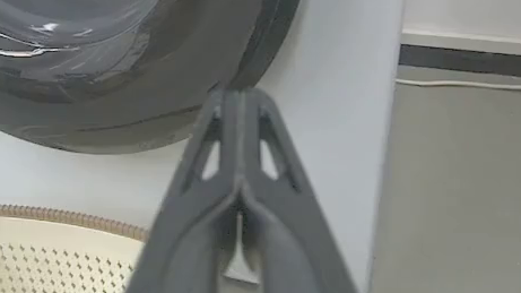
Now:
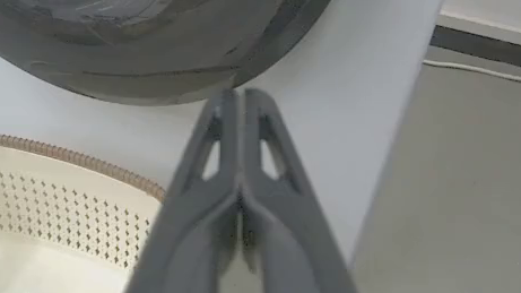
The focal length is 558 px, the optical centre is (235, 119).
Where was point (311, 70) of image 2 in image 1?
[291, 96]
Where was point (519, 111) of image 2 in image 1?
[513, 118]
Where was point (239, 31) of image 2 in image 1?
[211, 63]
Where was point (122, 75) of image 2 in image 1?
[105, 125]
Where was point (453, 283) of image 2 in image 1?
out of view
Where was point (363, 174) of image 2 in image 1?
[360, 195]
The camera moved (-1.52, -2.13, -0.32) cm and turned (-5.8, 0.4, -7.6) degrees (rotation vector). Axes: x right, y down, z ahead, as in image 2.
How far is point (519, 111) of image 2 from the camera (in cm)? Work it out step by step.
Same point in image 1: (513, 118)
Lens distortion: small
Without the rotation = (513, 118) rotated by (5.8, -0.4, 7.6) degrees = (510, 98)
Disparity in y = 98 − 111 = -13 px
Pixels from centre = 98 − 119 = -21 px
Depth = (focal length × move down − pixels from centre × move ahead) ÷ disparity = (558 × (-2.13) − (-21) × (-0.32)) ÷ (-13) = (-1188.54 − 6.72) ÷ (-13) = -1195.26 ÷ (-13) = 91.9 cm
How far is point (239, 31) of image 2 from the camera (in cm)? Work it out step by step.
Same point in image 1: (211, 63)
Lens distortion: small
Without the rotation = (211, 63) rotated by (5.8, -0.4, 7.6) degrees = (218, 2)
Disparity in y = 2 − 31 = -29 px
Pixels from centre = 2 − 119 = -117 px
Depth = (focal length × move down − pixels from centre × move ahead) ÷ disparity = (558 × (-2.13) − (-117) × (-0.32)) ÷ (-29) = (-1188.54 − 37.44) ÷ (-29) = -1225.98 ÷ (-29) = 42.3 cm
